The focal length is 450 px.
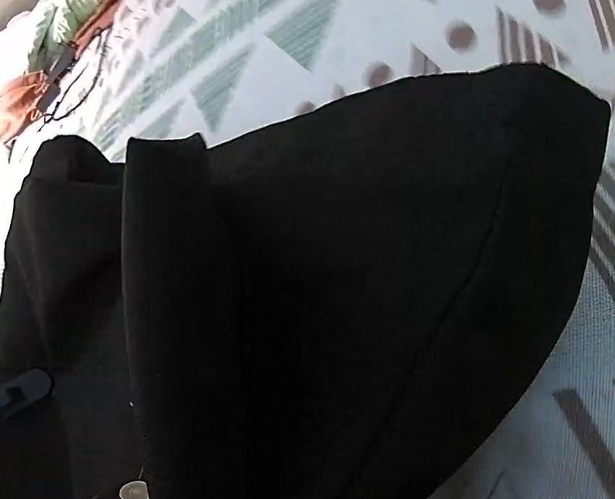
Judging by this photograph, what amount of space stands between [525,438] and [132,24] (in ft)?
2.023

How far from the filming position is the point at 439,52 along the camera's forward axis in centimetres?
17.3

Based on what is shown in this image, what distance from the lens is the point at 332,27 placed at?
22.6cm

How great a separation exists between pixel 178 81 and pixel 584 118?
310 mm

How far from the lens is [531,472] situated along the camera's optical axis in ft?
0.332

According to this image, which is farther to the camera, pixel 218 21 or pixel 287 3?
pixel 218 21

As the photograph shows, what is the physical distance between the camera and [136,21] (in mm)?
506

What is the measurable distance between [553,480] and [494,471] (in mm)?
18

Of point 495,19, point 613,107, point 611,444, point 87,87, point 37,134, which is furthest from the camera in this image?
point 37,134

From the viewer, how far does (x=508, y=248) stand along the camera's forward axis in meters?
0.099

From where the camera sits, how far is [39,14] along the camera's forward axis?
87.7 centimetres

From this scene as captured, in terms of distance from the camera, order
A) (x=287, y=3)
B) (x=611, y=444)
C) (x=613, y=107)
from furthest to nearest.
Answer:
1. (x=287, y=3)
2. (x=613, y=107)
3. (x=611, y=444)

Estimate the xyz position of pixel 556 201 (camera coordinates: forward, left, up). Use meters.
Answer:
(0.103, -0.065, 0.014)

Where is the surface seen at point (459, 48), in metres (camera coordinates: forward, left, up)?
(0.166, -0.065, 0.084)

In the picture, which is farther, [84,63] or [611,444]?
[84,63]

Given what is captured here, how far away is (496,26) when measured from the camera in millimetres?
157

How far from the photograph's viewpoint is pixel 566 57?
0.133m

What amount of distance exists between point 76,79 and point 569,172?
766 millimetres

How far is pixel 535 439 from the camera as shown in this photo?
0.105m

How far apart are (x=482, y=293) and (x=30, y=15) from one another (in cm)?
124.6

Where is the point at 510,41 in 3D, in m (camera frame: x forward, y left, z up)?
(0.151, -0.082, 0.083)

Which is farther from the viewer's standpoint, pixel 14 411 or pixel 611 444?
pixel 14 411

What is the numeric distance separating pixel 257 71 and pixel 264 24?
0.044 m
